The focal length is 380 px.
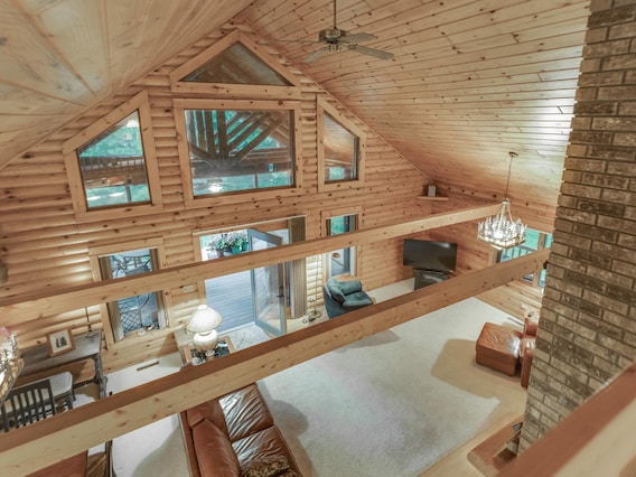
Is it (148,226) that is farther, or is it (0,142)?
(148,226)

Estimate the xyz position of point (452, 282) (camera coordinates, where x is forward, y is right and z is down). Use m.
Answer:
(3.06, 1.08, 0.36)

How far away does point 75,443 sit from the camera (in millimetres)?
1803

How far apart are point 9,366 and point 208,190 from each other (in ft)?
12.9

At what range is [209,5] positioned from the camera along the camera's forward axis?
3079mm

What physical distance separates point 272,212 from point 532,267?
4.10 m

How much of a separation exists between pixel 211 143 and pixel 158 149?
0.77 m

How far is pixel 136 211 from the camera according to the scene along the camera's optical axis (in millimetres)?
5429

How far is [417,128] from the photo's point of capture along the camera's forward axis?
613cm

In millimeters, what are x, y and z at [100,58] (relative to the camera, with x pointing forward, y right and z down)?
(2059, -1162, -959)

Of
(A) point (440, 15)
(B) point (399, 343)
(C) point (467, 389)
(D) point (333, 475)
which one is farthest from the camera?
(B) point (399, 343)

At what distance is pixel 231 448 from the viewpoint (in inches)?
141

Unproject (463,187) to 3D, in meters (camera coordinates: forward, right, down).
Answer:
(7.74, 2.94, -1.03)

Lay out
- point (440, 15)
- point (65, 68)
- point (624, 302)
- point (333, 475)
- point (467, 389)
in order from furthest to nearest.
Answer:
1. point (467, 389)
2. point (333, 475)
3. point (440, 15)
4. point (624, 302)
5. point (65, 68)

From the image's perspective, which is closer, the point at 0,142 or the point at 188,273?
the point at 0,142

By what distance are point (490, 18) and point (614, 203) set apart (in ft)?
6.10

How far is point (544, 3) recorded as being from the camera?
2795 mm

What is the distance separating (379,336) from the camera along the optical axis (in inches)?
265

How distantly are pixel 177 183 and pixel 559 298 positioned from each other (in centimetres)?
497

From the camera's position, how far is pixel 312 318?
7.44 metres

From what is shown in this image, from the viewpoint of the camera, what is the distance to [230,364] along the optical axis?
2.12 meters

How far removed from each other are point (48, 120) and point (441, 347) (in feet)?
19.8
